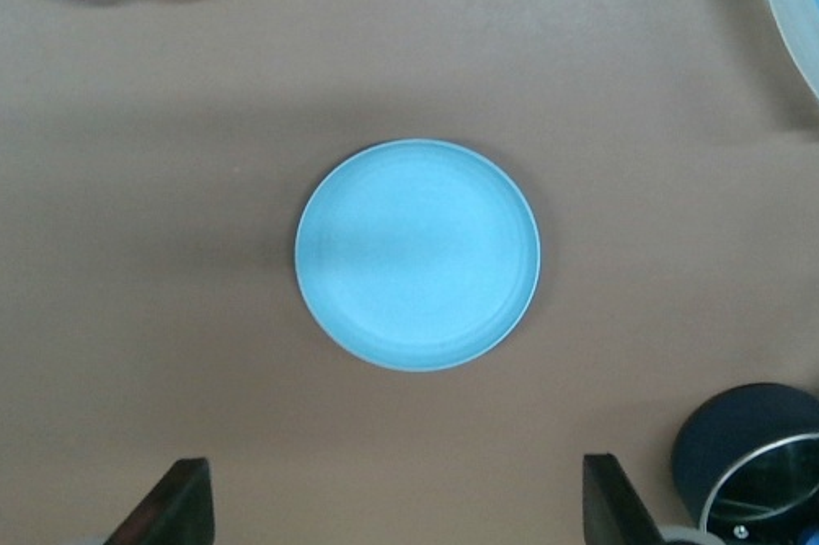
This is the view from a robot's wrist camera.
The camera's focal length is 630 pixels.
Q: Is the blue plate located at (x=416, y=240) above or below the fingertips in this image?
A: above
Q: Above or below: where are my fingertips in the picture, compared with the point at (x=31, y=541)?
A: above
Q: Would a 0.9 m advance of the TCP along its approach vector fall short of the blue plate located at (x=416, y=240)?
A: nope
